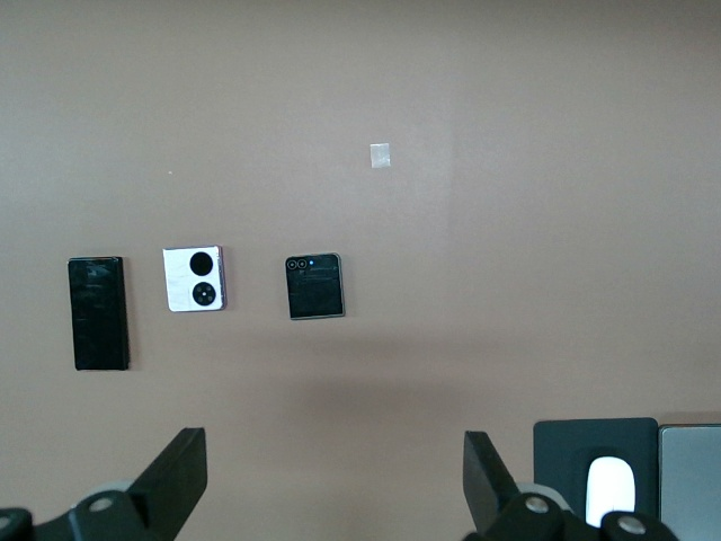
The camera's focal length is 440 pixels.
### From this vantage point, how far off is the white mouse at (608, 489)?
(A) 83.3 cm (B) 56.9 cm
(B)

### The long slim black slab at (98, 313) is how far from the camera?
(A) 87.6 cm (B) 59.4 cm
(B)

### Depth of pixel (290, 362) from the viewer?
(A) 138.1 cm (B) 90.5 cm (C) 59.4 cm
(C)

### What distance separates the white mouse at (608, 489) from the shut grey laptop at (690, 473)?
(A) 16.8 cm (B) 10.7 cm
(B)

